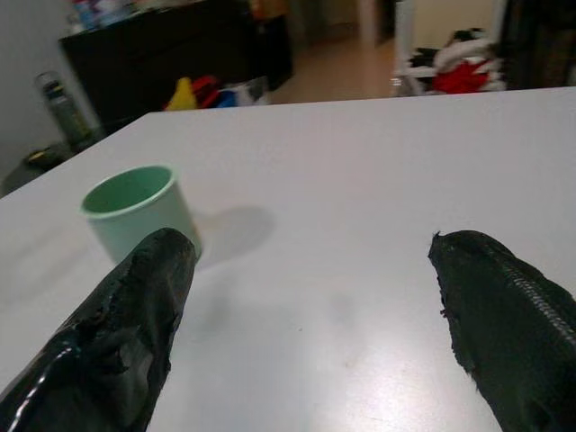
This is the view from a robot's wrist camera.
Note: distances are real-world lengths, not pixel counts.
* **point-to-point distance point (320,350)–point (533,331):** 18.7 cm
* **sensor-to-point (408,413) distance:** 19.6 cm
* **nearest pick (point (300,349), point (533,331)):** point (533,331)
